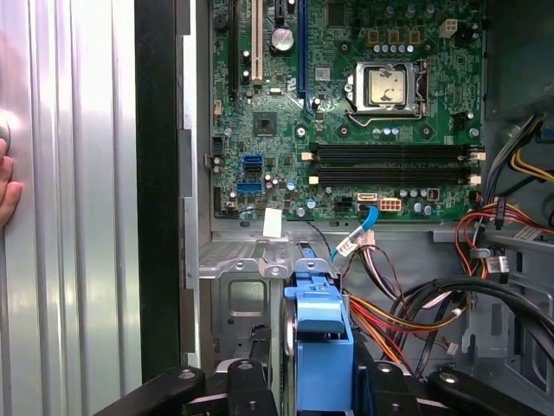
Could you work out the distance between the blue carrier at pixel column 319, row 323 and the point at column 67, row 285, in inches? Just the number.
12.2
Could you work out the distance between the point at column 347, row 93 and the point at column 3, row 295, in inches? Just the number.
15.2
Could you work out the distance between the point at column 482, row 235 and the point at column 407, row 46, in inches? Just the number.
7.1
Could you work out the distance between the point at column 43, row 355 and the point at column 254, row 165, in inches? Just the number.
11.2
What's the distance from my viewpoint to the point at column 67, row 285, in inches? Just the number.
13.2
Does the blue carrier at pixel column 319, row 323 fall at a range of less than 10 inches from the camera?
yes
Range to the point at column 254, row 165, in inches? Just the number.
12.2
